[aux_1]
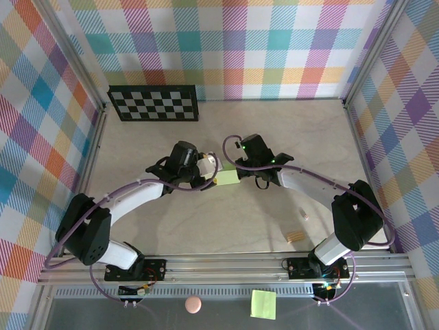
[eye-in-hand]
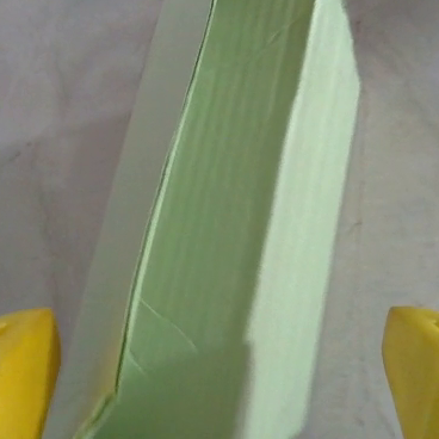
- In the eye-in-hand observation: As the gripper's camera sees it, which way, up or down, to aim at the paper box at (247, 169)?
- up
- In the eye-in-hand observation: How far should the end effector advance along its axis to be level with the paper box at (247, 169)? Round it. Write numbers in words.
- three centimetres
